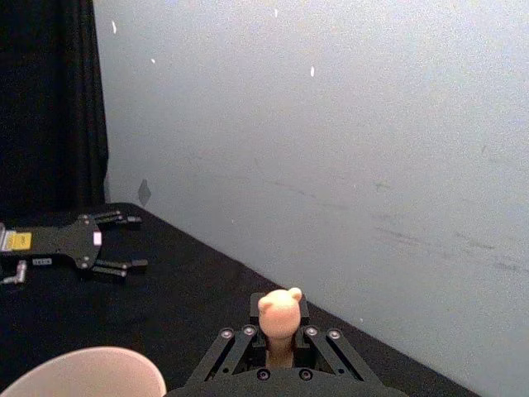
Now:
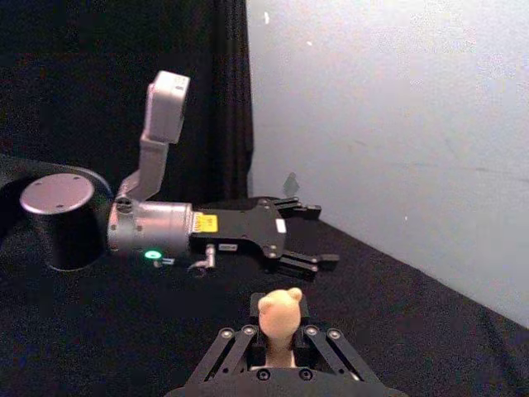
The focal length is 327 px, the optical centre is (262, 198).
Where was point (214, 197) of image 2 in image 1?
[67, 204]
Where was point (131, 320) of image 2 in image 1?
out of view
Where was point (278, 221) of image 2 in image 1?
[95, 234]
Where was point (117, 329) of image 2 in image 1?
out of view
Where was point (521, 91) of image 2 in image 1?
[294, 127]
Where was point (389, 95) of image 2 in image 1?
[216, 118]
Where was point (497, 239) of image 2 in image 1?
[288, 236]
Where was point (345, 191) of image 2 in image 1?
[188, 198]
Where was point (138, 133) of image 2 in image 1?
out of view
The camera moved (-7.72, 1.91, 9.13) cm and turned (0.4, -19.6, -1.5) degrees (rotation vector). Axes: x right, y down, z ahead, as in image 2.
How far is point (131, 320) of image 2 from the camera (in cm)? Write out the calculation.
Match in image 1: out of view, so can't triangulate
Estimated depth ≈ 40.2 cm
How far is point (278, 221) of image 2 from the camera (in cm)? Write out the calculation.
Match in image 1: (95, 234)
Lens distortion: small
With the camera's turn undone = (95, 234) rotated by (-0.4, 19.6, 1.5) degrees = (218, 230)
Shift in x = 218 − 278 = -60 px
Pixels from centre = 218 − 262 = -44 px
Depth = (focal length × move right − pixels from centre × move ahead) / shift = (327 × (-7.72) − (-44) × 9.13) / (-60) = (-2524.44 − (-401.72)) / (-60) = -2122.72 / (-60) = 35.4 cm
